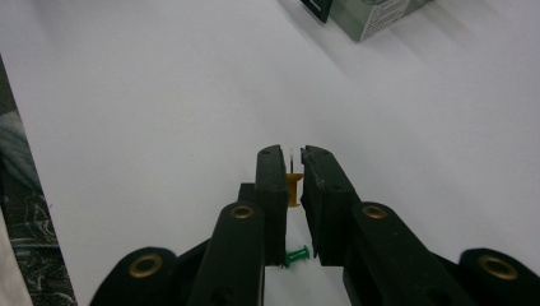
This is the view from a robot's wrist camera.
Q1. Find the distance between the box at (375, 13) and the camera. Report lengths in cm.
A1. 15.7

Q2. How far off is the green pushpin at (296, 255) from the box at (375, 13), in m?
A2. 0.140

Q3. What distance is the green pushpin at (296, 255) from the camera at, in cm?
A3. 13.3

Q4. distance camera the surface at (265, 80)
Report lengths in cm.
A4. 17.2

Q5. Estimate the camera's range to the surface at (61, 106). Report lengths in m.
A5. 0.171

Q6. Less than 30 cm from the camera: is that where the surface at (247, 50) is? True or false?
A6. true

